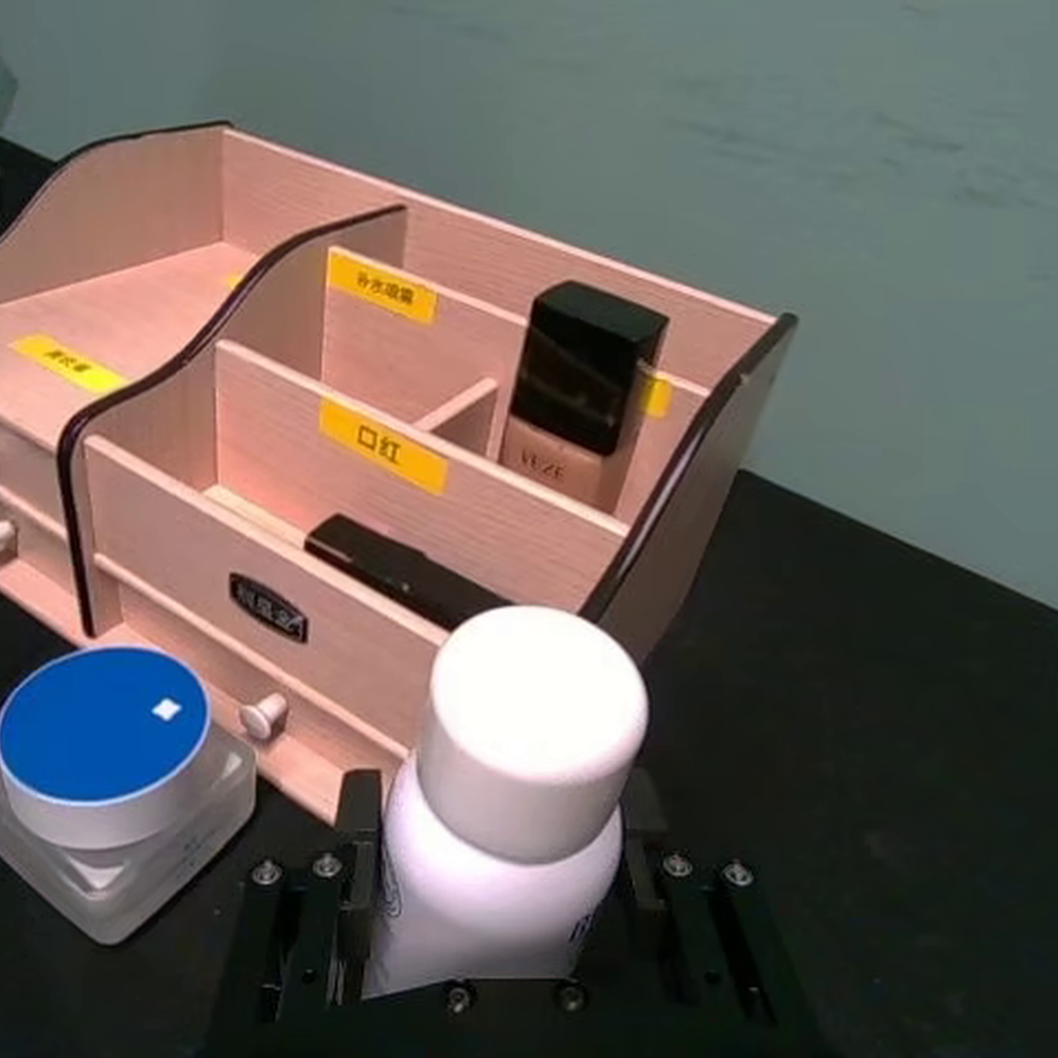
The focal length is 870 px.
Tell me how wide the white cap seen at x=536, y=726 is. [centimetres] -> 3.0
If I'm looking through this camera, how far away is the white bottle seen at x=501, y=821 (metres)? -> 0.124
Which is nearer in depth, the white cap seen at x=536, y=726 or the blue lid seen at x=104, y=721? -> white cap
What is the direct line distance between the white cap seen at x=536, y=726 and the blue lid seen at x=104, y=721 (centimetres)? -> 14.8
